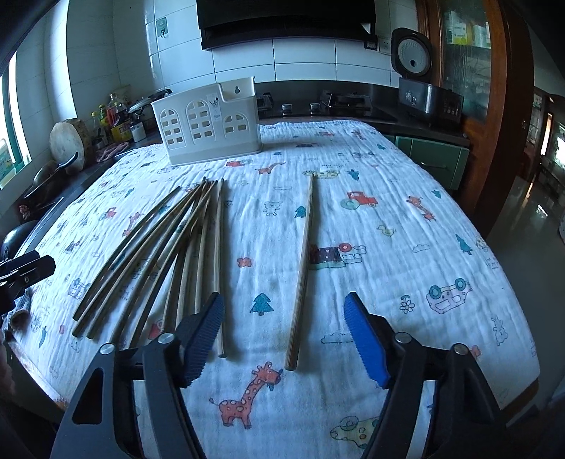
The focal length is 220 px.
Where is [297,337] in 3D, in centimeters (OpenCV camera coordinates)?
(1.0, 6.2, 12.9)

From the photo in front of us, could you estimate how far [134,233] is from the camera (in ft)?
0.73

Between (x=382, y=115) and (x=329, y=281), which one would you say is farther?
(x=382, y=115)

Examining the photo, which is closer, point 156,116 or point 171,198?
point 171,198

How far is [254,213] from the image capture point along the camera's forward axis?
230 millimetres

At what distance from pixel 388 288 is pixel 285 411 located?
0.374ft

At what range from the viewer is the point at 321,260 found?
0.18 metres

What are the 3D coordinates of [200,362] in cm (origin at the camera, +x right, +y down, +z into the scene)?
(-3.3, 4.9, 7.3)

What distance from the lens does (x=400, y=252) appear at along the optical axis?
17.5cm

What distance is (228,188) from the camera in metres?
0.28

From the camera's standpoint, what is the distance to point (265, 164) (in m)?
0.32

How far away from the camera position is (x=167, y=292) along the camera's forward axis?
16.3 centimetres

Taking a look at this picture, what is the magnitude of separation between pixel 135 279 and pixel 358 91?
1.28m

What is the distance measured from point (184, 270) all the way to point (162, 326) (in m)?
0.06

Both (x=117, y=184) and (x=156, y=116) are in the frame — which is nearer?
(x=156, y=116)

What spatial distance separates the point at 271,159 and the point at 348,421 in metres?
0.35

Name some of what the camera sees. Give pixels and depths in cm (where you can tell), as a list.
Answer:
- holder (208,124): 32.5 cm
- rice cooker (413,53)
- lone chopstick (302,268): 16.6 cm

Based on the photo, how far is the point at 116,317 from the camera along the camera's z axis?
0.14 metres
